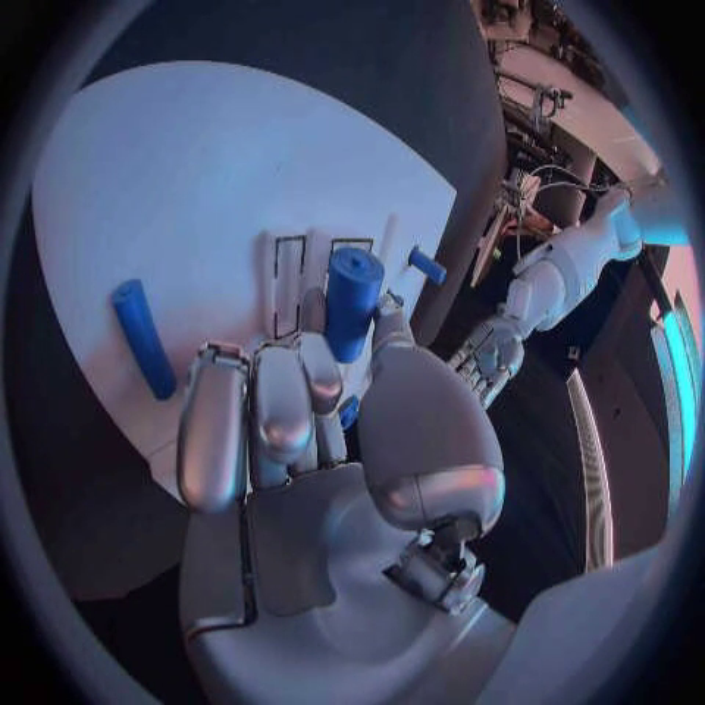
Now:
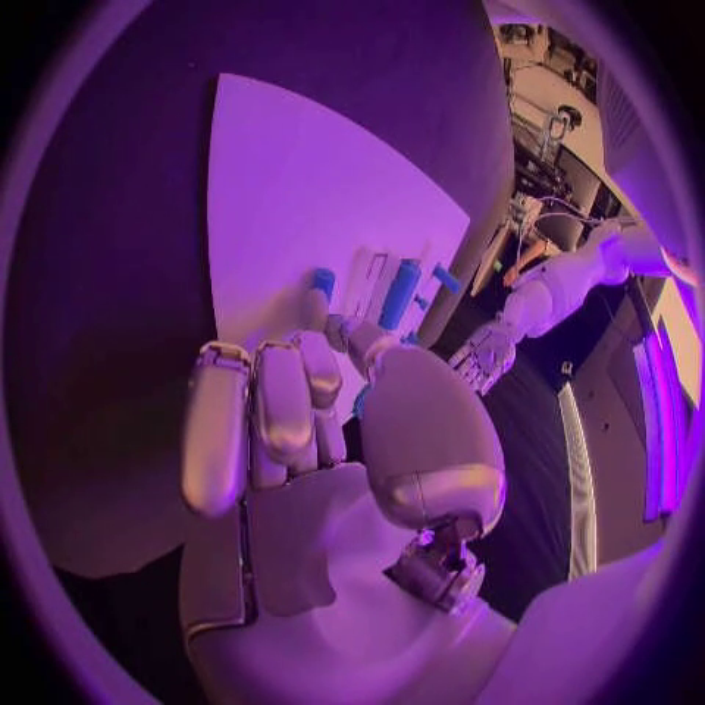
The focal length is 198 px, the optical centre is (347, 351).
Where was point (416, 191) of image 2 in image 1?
[353, 142]
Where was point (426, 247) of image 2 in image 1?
[389, 226]
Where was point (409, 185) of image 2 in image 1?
[336, 133]
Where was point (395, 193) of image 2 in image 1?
[310, 145]
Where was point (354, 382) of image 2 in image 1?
hidden
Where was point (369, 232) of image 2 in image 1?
[272, 210]
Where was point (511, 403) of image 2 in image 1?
[518, 396]
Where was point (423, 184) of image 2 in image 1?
[365, 132]
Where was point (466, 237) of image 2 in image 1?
[454, 215]
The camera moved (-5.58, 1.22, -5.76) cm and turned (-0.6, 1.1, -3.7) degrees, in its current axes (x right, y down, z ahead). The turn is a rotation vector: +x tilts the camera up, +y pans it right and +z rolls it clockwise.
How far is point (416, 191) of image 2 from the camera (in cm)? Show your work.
Match in image 1: (353, 142)
Lens distortion: too large to triangulate
Depth ≈ 15.7 cm
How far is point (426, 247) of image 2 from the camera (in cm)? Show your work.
Match in image 1: (389, 226)
Lens distortion: too large to triangulate
Depth ≈ 22.9 cm
